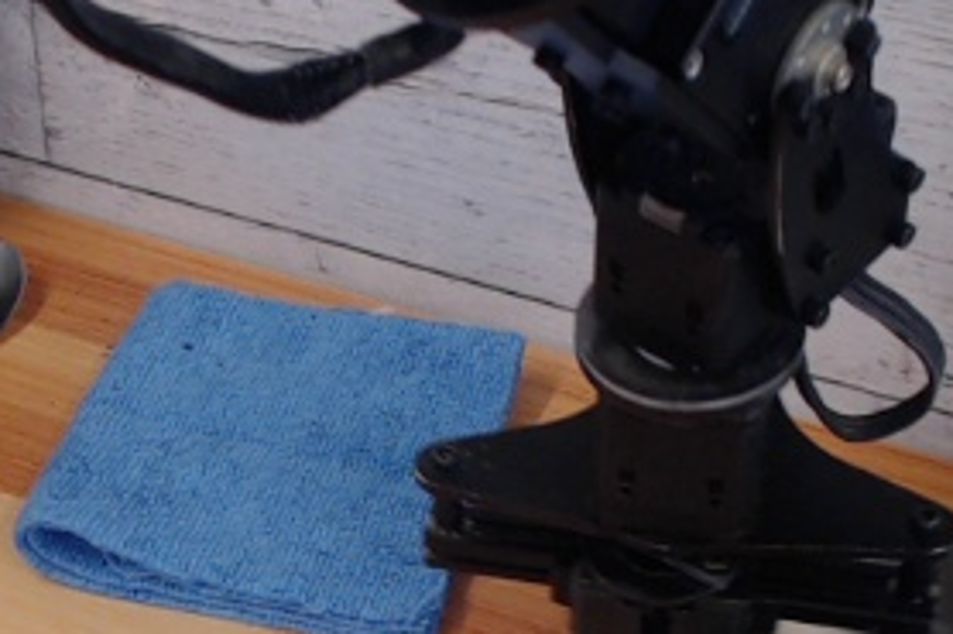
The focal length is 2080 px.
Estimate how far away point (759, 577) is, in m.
0.406
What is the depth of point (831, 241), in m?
0.339
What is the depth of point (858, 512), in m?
0.396
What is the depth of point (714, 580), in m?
0.407
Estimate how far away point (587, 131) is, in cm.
34.6
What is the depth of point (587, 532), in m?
0.413
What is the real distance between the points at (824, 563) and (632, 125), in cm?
10.4
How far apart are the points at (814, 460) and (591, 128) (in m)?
0.094
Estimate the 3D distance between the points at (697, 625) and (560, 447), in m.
0.044
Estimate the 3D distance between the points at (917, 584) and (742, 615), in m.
0.035
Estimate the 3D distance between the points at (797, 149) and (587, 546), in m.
0.119
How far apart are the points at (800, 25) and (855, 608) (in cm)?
14.2
